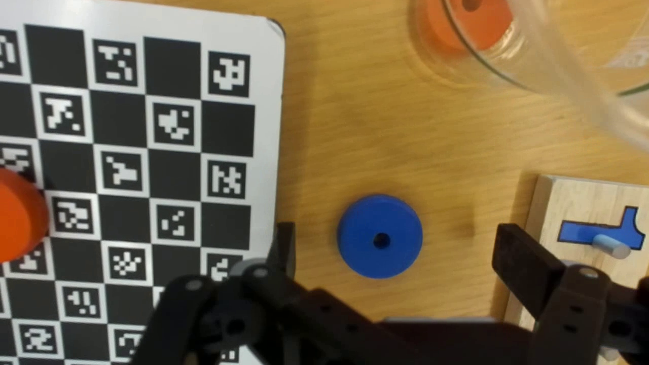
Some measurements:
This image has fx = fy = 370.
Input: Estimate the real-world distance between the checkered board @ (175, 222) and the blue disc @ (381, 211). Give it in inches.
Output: roughly 3.4 in
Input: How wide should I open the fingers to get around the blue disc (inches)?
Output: About 1.5 in.
